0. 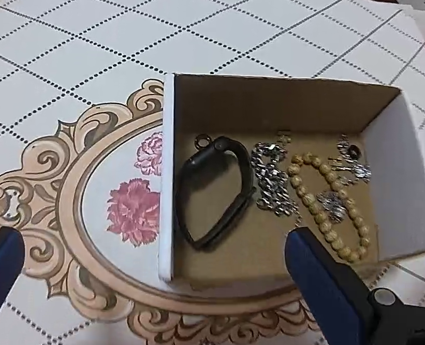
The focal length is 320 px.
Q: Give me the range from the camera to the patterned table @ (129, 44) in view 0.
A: Its depth is about 10.7 inches.
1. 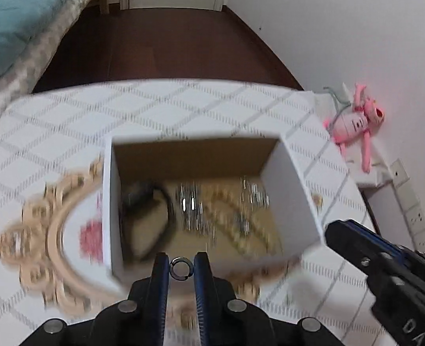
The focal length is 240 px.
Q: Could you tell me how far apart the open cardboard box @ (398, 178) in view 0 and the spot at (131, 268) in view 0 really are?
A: Approximately 8.2 inches.
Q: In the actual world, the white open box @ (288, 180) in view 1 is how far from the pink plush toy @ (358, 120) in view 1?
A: Roughly 27.6 inches.
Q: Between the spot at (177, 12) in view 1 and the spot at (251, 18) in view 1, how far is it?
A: Around 26.2 inches.
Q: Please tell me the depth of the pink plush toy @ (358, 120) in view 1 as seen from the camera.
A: Its depth is about 29.2 inches.
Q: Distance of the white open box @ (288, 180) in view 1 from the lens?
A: About 9.5 inches.
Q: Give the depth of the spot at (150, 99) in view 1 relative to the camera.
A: 13.8 inches.
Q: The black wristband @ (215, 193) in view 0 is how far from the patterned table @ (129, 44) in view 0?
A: Estimated: 6.3 inches.
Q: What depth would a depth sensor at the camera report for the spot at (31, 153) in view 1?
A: It's roughly 10.1 inches from the lens.
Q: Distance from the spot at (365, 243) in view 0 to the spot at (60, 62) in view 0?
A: Just about 12.2 inches.
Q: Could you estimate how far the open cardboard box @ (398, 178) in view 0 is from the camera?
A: It's about 8.5 inches away.
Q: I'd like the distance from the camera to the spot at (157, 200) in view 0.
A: Somewhere near 9.0 inches.
